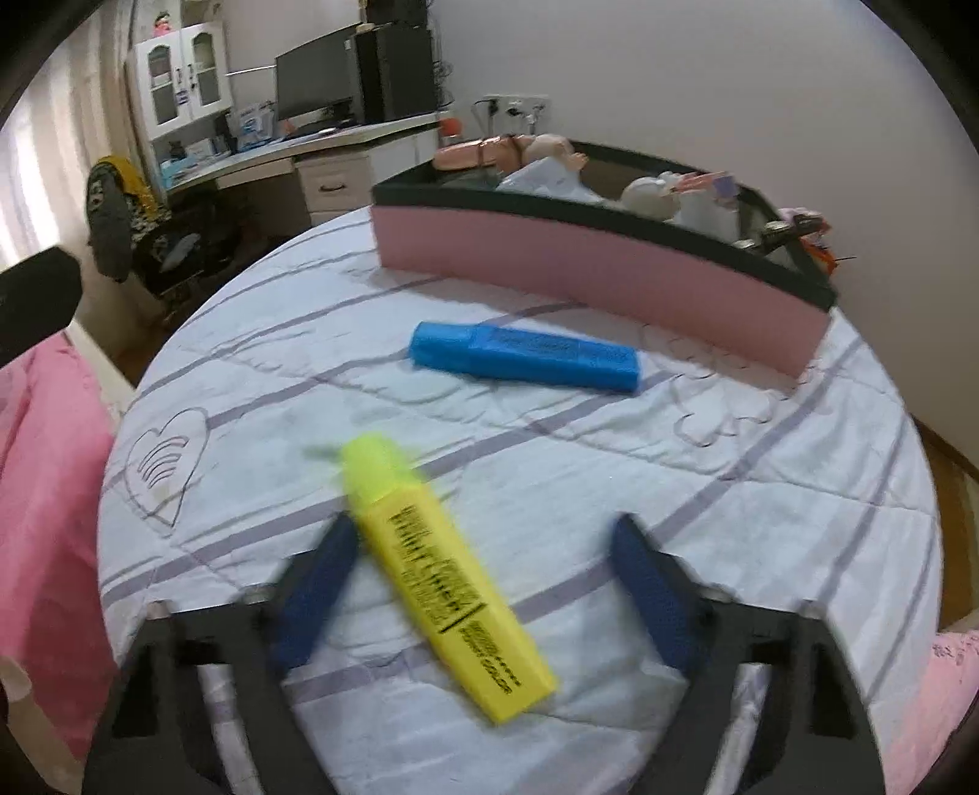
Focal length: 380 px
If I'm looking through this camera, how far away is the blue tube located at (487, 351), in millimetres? About 156 millimetres
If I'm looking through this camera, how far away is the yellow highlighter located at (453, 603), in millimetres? About 88 millimetres
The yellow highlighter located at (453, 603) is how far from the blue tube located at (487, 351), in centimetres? About 10.2 centimetres
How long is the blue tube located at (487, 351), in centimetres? About 10.0 centimetres
